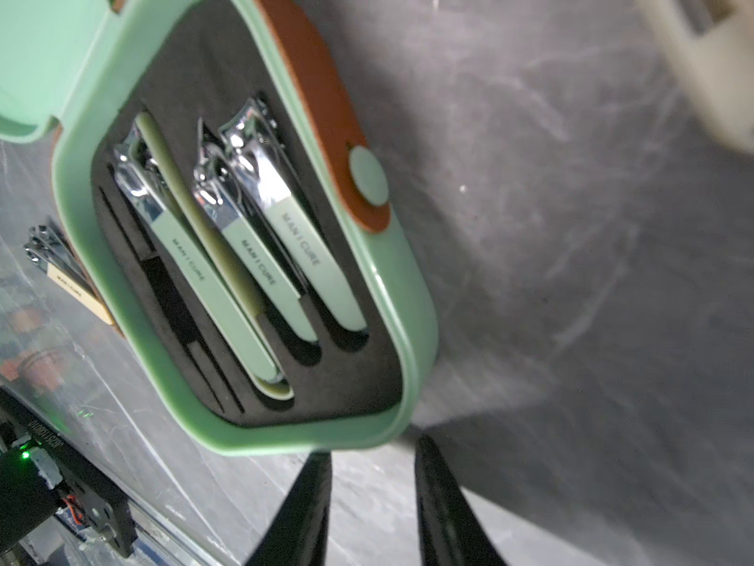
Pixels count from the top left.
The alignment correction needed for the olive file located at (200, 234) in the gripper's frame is 42 mm left and 60 mm up.
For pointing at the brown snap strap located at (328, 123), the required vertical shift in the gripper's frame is up.
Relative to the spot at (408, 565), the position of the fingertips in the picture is higher.
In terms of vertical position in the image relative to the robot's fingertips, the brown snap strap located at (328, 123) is further up.
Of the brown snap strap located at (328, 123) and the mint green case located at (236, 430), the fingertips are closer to the mint green case.
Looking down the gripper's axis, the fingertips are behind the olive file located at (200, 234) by 19 mm.
